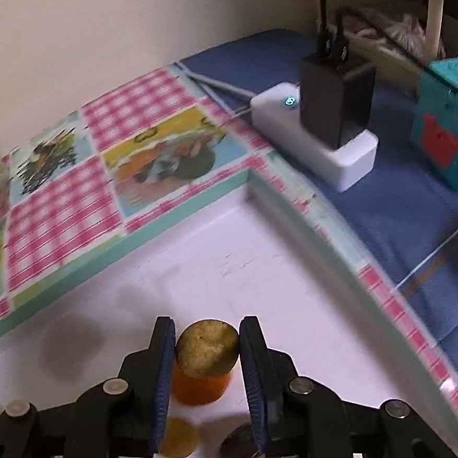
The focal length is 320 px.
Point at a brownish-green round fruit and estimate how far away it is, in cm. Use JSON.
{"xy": [209, 343], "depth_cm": 11.1}
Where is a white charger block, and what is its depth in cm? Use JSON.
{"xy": [276, 110], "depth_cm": 25.1}
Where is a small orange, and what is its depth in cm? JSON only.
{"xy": [191, 390], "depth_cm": 15.0}
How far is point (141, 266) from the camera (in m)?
0.224
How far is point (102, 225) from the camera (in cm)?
25.2
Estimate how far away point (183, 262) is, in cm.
21.8
